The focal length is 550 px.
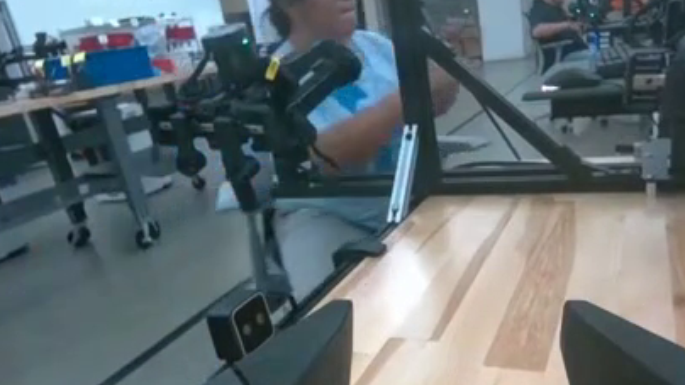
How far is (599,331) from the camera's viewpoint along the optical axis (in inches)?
3.30

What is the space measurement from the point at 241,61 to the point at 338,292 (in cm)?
33.0

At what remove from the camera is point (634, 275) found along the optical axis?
18.77 inches

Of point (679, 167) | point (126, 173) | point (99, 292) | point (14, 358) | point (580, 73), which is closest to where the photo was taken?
point (679, 167)

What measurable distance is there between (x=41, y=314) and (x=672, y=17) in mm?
2882

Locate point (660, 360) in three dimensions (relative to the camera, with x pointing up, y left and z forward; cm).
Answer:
(-2.4, -4.5, 7.1)

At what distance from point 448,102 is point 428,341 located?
0.45 m

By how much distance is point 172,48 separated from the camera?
12.920ft

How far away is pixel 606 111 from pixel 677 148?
0.47 metres

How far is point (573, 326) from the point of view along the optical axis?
3.72 inches

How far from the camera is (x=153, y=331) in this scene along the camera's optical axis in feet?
7.63

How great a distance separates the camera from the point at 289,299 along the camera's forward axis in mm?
537

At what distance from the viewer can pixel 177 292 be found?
2673 mm

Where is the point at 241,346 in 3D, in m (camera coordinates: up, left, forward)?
(-0.125, 0.080, 0.446)

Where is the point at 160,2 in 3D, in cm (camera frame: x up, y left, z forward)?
(154.5, 147.0, 479.0)

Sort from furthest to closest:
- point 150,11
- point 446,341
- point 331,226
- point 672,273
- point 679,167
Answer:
point 150,11 → point 331,226 → point 679,167 → point 672,273 → point 446,341

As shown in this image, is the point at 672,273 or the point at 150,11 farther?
the point at 150,11

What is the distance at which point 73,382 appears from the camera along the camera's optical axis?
206.1 cm

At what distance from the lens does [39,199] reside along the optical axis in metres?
3.36

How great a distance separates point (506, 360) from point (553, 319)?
69 mm

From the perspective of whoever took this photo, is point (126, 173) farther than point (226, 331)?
Yes

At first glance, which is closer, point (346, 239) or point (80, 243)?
point (346, 239)

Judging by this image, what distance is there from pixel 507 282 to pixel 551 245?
0.10 m
